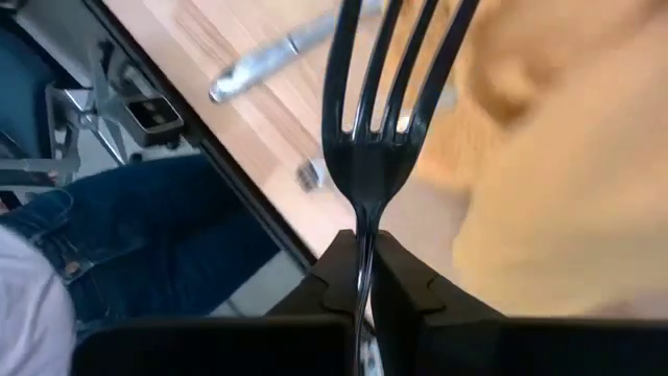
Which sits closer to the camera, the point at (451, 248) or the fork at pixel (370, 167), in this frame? The fork at pixel (370, 167)
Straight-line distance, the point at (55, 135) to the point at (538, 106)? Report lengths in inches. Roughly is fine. 72 in
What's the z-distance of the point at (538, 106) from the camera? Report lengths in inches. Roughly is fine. 6 in
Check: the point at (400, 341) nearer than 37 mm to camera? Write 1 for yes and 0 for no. 0
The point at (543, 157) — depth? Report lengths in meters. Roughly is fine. 0.17 m
